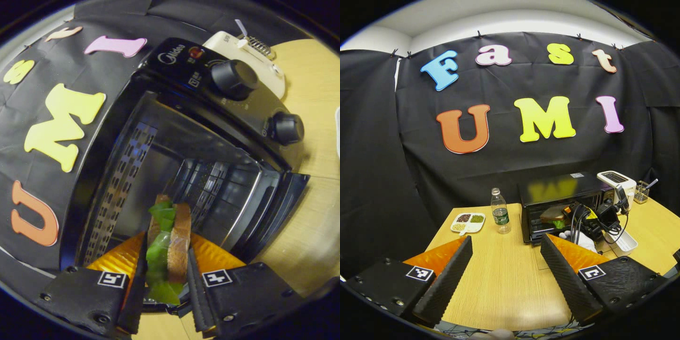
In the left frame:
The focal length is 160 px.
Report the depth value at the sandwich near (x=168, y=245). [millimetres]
98
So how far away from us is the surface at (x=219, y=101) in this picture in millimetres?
83
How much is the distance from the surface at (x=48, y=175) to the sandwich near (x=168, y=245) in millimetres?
577
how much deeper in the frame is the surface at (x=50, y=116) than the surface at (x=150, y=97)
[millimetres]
339
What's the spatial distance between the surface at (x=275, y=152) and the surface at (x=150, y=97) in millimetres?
108
